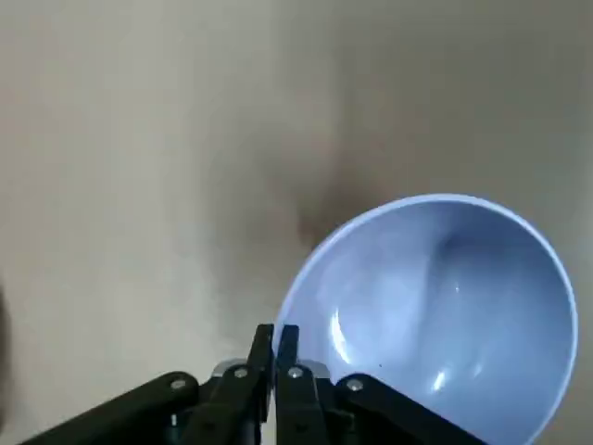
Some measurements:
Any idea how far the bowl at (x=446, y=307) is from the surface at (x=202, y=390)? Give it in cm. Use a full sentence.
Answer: The vector from the bowl at (x=446, y=307) to the surface at (x=202, y=390) has a length of 12.8 cm.
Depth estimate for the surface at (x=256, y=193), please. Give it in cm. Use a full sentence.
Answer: The surface at (x=256, y=193) is at a depth of 21.6 cm.
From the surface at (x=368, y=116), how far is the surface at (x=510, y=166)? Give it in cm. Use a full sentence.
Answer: Measured in 3D, the distance from the surface at (x=368, y=116) to the surface at (x=510, y=166) is 8.6 cm.
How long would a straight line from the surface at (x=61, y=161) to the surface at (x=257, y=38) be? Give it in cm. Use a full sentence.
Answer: The Euclidean distance from the surface at (x=61, y=161) to the surface at (x=257, y=38) measures 14.0 cm.
